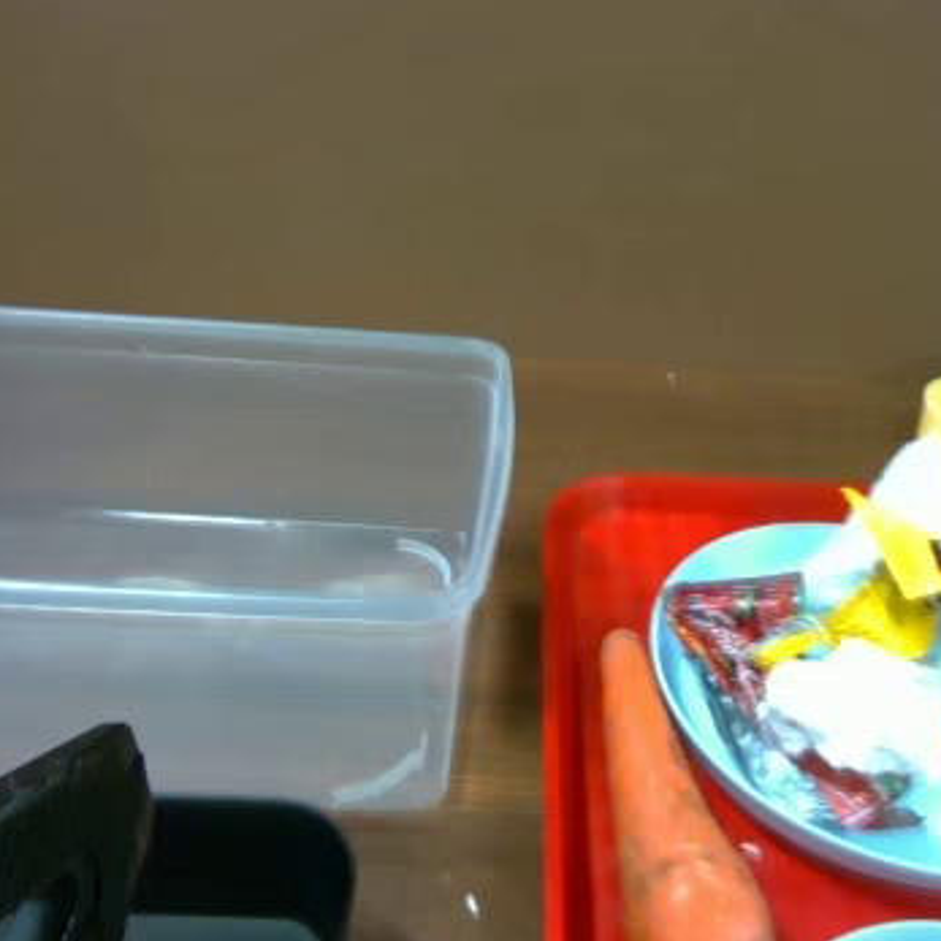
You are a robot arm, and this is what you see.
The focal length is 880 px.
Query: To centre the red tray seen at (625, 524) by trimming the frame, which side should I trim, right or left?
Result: left
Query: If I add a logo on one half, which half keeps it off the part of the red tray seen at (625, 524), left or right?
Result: left
